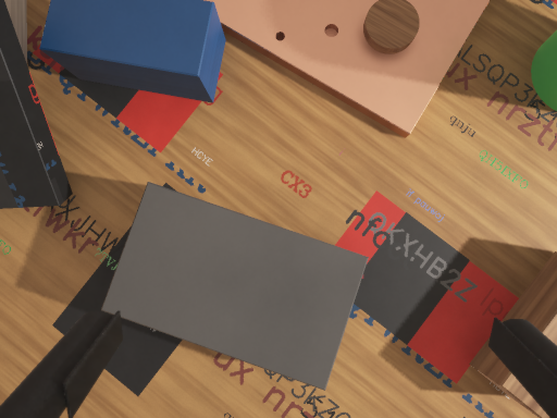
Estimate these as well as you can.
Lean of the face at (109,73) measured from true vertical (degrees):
0
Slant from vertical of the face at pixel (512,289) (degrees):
90
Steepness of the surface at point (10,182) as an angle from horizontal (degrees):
32
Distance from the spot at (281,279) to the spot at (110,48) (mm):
164
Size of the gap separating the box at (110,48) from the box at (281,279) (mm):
64
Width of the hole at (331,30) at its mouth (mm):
9
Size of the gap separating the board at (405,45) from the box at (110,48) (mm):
5
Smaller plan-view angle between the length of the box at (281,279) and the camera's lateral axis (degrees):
19
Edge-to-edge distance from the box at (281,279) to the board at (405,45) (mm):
85
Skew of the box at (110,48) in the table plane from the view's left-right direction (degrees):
11
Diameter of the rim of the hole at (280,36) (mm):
6
